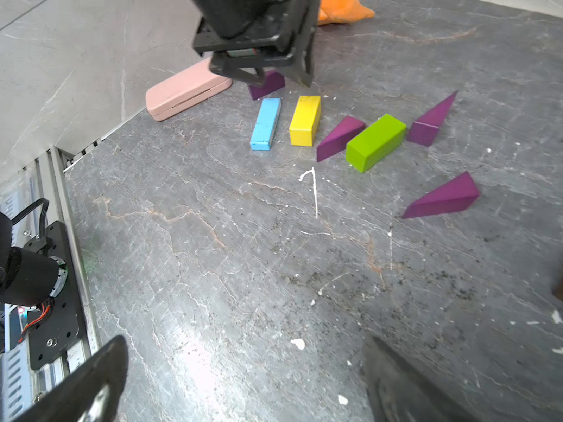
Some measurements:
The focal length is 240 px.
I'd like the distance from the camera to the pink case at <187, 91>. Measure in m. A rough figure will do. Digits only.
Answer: 0.40
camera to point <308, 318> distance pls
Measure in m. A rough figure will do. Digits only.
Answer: 0.24
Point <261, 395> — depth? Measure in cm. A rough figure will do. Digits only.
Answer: 22
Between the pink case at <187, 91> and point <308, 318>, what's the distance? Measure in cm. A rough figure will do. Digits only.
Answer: 39
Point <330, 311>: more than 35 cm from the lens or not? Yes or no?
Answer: no
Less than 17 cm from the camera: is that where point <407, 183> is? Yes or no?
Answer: no
